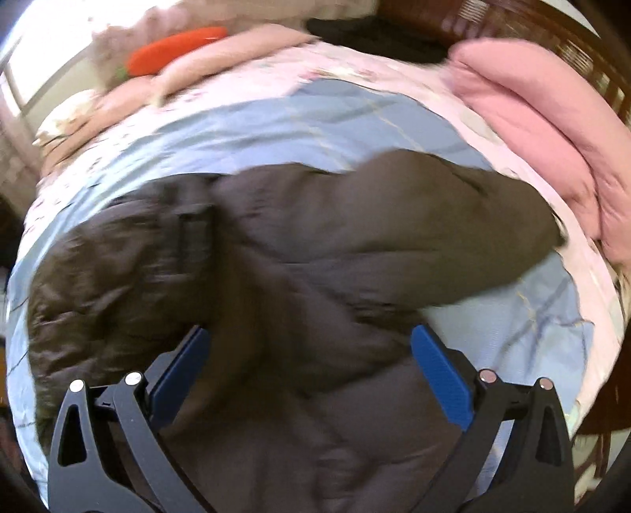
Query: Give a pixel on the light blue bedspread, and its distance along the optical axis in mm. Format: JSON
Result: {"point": [275, 122], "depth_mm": 410}
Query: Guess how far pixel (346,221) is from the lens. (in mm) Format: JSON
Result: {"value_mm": 228}
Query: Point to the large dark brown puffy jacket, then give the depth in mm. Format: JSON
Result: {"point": [308, 268], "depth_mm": 223}
